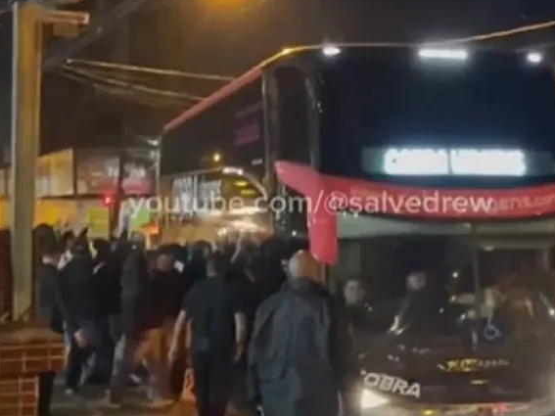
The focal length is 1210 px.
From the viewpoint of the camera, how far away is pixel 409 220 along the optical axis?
9.42 meters

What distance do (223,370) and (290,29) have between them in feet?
92.9

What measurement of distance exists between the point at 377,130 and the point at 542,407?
8.49ft

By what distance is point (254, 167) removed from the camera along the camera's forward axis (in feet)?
37.5

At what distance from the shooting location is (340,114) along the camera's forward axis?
32.4 feet

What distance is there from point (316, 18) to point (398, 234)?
2766 cm

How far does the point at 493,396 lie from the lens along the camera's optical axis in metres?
8.99

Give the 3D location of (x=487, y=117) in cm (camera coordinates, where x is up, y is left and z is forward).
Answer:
(76, -177, 1013)

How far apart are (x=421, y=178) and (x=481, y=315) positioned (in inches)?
47.0

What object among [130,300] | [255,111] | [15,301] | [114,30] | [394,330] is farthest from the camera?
[114,30]

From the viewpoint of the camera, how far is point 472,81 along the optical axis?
1030 cm

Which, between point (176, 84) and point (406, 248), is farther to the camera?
point (176, 84)

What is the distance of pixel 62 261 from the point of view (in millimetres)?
14358

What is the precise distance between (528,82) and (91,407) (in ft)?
20.9

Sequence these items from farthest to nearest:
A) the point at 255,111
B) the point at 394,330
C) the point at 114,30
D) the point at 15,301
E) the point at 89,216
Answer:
1. the point at 114,30
2. the point at 89,216
3. the point at 255,111
4. the point at 394,330
5. the point at 15,301

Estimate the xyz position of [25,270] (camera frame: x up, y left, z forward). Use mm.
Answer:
(-400, 1607, 7794)

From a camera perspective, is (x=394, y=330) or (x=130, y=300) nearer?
(x=394, y=330)

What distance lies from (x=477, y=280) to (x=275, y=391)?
1898mm

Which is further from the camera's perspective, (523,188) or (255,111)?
(255,111)

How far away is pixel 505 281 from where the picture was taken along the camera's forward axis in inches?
369

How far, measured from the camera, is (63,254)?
1503 centimetres

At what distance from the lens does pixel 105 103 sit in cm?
4620

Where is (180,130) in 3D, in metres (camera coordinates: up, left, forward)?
(1.11, 1.39, 17.42)
